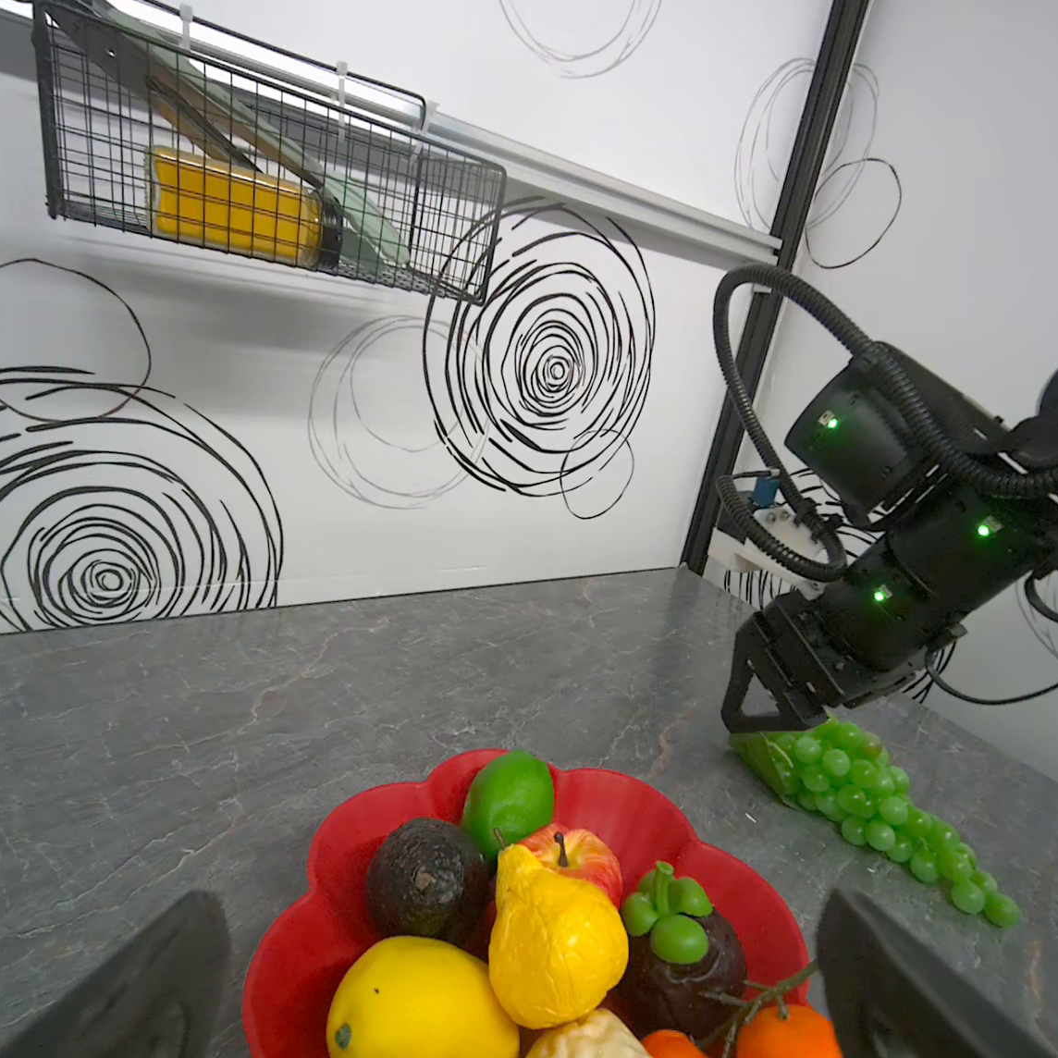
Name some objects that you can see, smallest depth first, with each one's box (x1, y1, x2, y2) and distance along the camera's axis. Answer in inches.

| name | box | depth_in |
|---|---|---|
| dark avocado | [366, 818, 491, 947] | 10.6 |
| dark avocado | [611, 913, 746, 1039] | 10.9 |
| red apple | [521, 823, 623, 905] | 12.1 |
| green lime | [460, 751, 554, 863] | 13.3 |
| yellow container | [150, 147, 339, 268] | 13.9 |
| green grape bunch | [732, 718, 1020, 929] | 17.9 |

